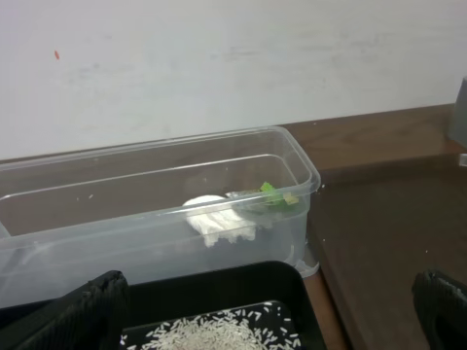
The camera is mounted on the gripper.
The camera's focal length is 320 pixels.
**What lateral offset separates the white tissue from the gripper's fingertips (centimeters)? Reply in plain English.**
My estimate is 3.9 centimetres to the left.

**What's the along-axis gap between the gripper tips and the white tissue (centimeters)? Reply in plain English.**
The white tissue is 14.4 centimetres ahead.

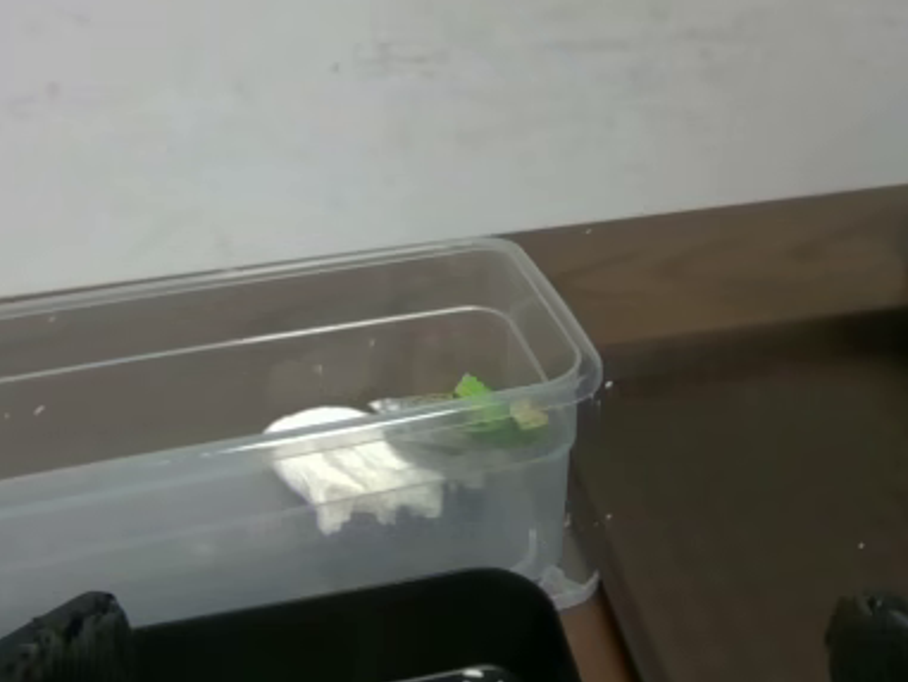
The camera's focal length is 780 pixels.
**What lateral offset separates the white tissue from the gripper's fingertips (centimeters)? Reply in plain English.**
My estimate is 3.9 centimetres to the left.

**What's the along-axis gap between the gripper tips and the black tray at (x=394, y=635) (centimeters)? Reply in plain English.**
The black tray at (x=394, y=635) is 12.8 centimetres ahead.

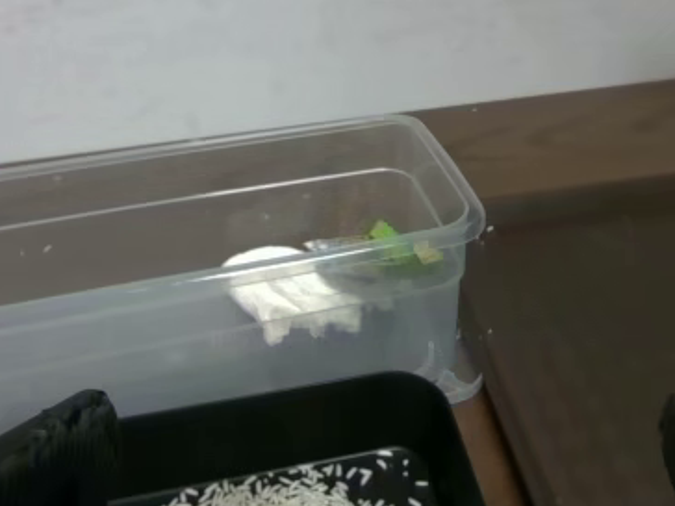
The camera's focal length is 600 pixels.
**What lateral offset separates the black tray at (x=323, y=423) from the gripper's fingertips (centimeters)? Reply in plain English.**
My estimate is 2.8 centimetres to the left.

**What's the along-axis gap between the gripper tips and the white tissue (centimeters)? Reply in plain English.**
The white tissue is 14.4 centimetres ahead.

